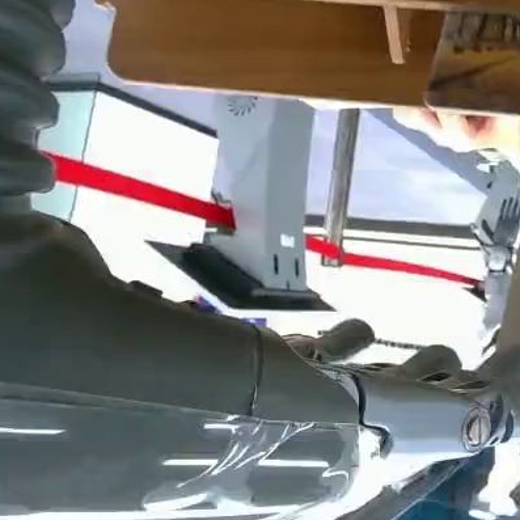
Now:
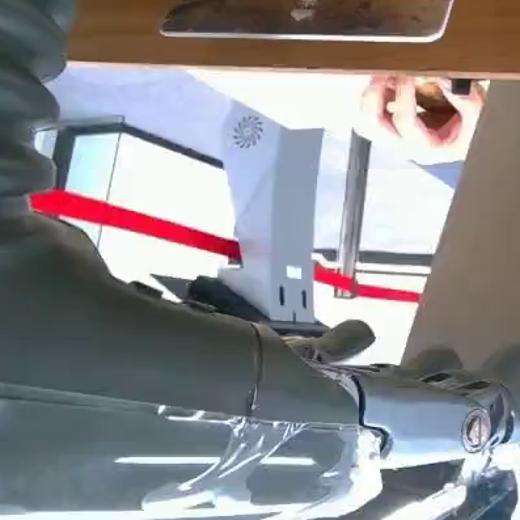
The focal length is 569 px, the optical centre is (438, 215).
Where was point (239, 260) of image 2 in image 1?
[233, 228]
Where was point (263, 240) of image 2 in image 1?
[259, 209]
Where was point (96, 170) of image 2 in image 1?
[70, 128]
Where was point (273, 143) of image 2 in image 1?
[269, 114]
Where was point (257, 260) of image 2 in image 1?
[252, 229]
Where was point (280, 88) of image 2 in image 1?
hidden
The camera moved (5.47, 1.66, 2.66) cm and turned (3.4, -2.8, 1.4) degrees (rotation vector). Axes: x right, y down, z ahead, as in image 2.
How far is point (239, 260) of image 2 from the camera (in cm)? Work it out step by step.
Same point in image 1: (233, 228)
Lens distortion: small
Without the rotation = (233, 228) rotated by (-3.4, 2.8, -1.4) degrees = (264, 266)
Parallax in x = 264 - 239 = 25 px
Pixels from centre = 264 - 438 = -174 px
Depth = (focal length × move right - pixels from centre × move ahead) / parallax = (569 × 5.47 - (-174) × 2.66) / 25 = (3112.43 - (-462.84)) / 25 = 3575.27 / 25 = 143.0 cm
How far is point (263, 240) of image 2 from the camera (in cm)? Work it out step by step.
Same point in image 1: (259, 209)
Lens distortion: small
Without the rotation = (259, 209) rotated by (-3.4, 2.8, -1.4) degrees = (289, 247)
Parallax in x = 289 - 263 = 26 px
Pixels from centre = 289 - 438 = -149 px
Depth = (focal length × move right - pixels from centre × move ahead) / parallax = (569 × 5.47 - (-149) × 2.66) / 26 = (3112.43 - (-396.34)) / 26 = 3508.77 / 26 = 135.0 cm
